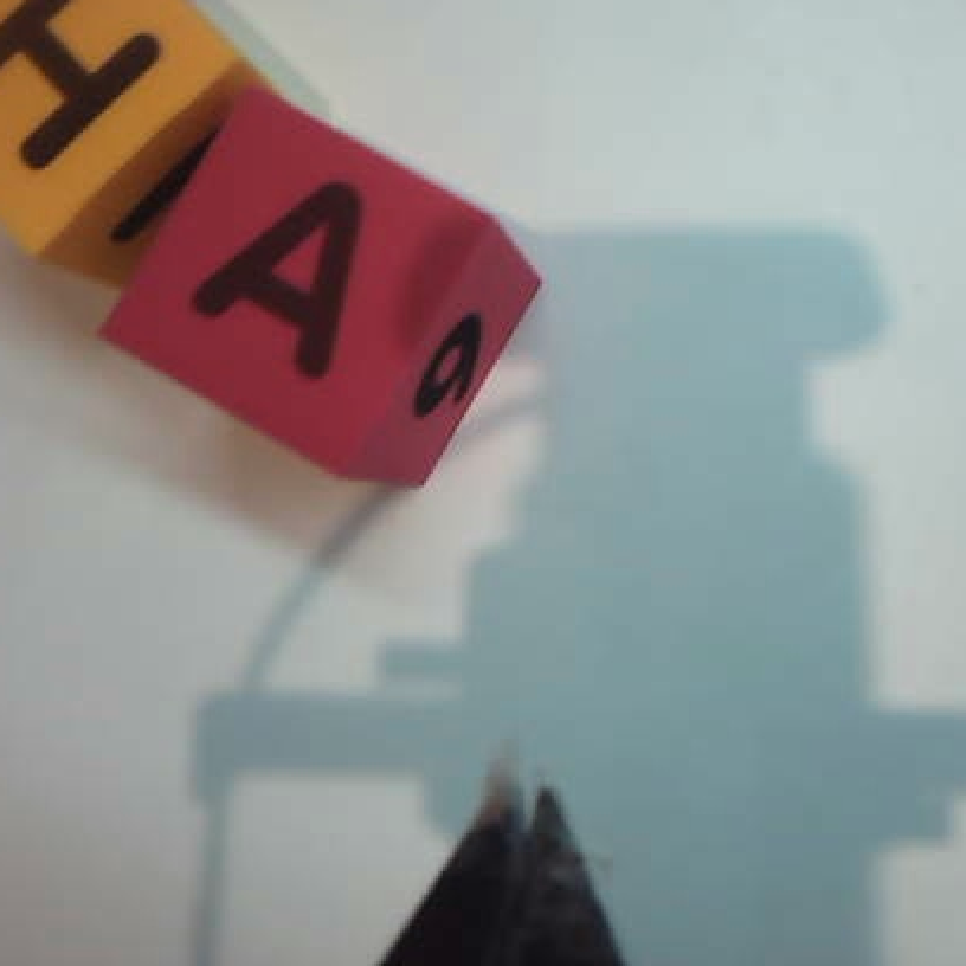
How much jaw opening does the pink-red block at (x=325, y=292) require? Use mm.
65 mm
Could you tell me how far apart the pink-red block at (x=325, y=292) and the yellow block at (x=62, y=76) really are? Use mm.
62 mm
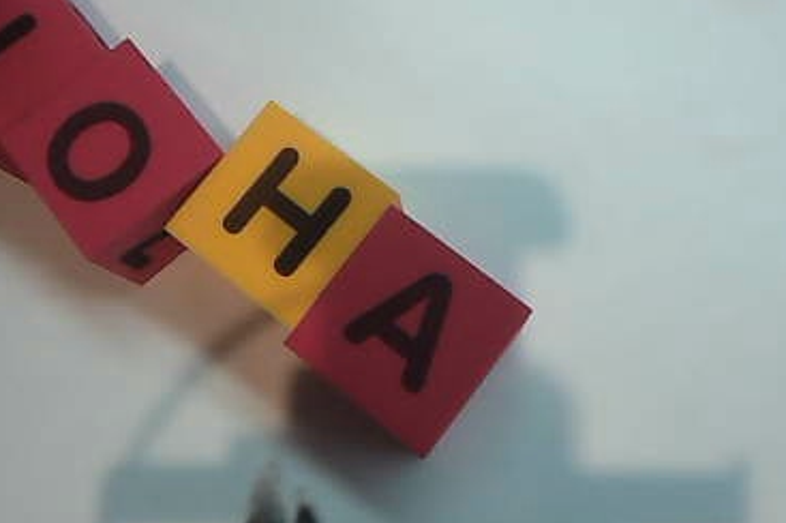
How much jaw opening does the yellow block at (x=288, y=204) require? Use mm.
48 mm
Could you tell me how far apart the yellow block at (x=288, y=204) and the pink block at (x=112, y=151) really are? Use mm.
57 mm
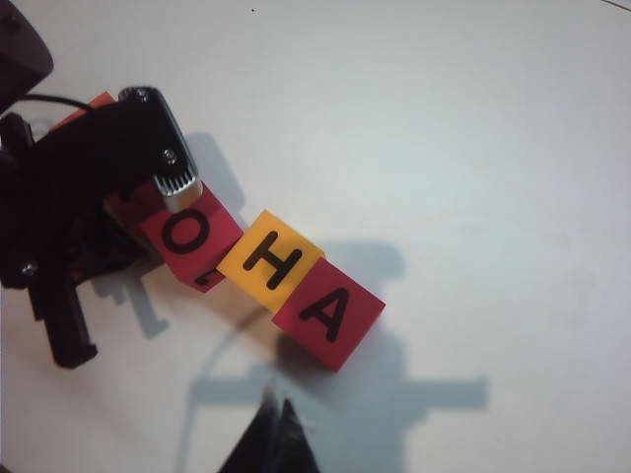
Could you tell me how far apart the yellow block at (x=272, y=256) and the pink block at (x=329, y=312) really are? Use mm.
51 mm
